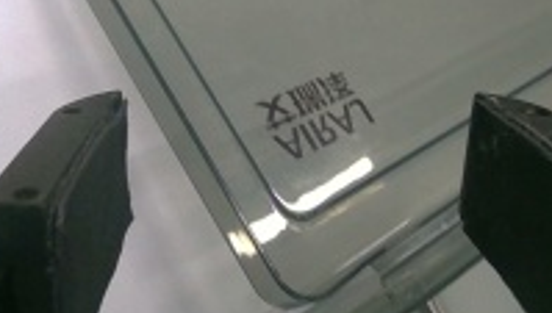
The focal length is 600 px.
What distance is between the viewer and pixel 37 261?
61mm

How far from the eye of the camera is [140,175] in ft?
0.43

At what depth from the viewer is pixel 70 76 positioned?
13.0 cm

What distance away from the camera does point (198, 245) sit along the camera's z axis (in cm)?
13.4

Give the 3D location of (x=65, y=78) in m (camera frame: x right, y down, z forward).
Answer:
(-0.046, -0.017, 0.129)

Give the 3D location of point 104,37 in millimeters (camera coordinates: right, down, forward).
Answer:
(-40, -27, 135)

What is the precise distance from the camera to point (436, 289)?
0.336ft

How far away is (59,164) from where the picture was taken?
0.07 metres

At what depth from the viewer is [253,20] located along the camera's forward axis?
0.15 meters

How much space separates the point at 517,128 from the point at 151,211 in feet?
0.25

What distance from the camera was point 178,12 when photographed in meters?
0.14

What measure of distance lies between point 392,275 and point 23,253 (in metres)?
0.07

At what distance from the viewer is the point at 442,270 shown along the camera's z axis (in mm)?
104

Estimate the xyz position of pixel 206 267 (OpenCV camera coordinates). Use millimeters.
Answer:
(-16, 24, 134)

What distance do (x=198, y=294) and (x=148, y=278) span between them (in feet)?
0.04
